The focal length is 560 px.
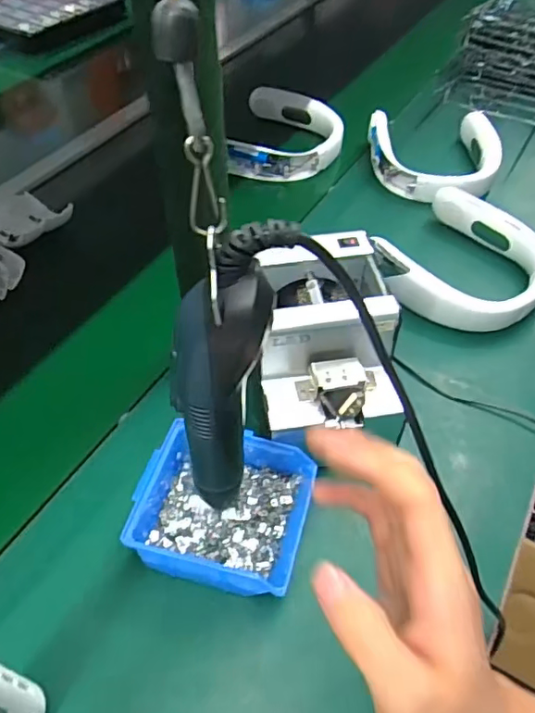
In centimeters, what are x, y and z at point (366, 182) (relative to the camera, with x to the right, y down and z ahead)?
(15.7, -27.7, 88.7)

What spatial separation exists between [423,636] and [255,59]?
7.487 ft

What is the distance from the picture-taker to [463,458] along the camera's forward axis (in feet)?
1.84

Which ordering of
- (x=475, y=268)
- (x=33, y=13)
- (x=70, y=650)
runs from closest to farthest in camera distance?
1. (x=70, y=650)
2. (x=475, y=268)
3. (x=33, y=13)

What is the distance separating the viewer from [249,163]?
0.92 metres

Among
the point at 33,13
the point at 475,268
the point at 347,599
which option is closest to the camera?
the point at 347,599

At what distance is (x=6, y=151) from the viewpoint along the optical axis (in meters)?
1.79

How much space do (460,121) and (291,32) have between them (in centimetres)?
136.0

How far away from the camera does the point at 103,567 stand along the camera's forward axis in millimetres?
485

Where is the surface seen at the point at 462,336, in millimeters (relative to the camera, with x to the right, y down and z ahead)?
(236, -24, 673)

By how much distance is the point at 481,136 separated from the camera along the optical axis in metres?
0.91

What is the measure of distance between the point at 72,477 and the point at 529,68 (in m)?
1.16

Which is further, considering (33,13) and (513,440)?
(33,13)

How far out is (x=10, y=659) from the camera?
1.404 ft

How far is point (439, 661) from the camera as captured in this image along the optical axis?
250 mm

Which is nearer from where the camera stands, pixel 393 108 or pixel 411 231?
pixel 411 231

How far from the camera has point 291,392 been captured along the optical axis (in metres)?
0.51

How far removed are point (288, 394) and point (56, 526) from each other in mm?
240

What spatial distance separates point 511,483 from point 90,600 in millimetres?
397

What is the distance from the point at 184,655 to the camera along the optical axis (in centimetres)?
45.0

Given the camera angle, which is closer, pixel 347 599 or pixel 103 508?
pixel 347 599

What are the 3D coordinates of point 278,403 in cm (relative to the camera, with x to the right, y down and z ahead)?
(1.0, 4.2, 50.2)

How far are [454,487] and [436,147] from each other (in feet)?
2.29
